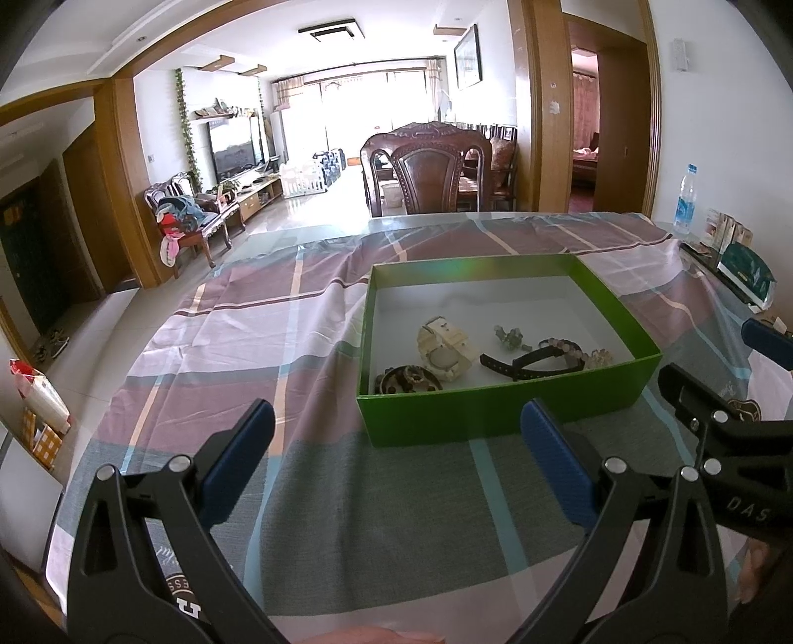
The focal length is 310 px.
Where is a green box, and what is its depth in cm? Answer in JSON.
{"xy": [458, 414], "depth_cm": 22.1}
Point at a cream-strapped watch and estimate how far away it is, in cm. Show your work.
Pixel: (441, 356)
Edges: (425, 323), (463, 373)
Span in pixels = sqrt((463 - 425)**2 + (373 - 323)**2) = 63 px
Actual span ~ 6.4 cm
Distance from the camera = focal length * actual span / span in pixels = 310 * 6.4 / 63 = 31.5 cm
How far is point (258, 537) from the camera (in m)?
0.177
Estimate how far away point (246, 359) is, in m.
0.358
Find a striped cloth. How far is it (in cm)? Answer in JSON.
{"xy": [452, 540], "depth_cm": 17.7}
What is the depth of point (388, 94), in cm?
455.8
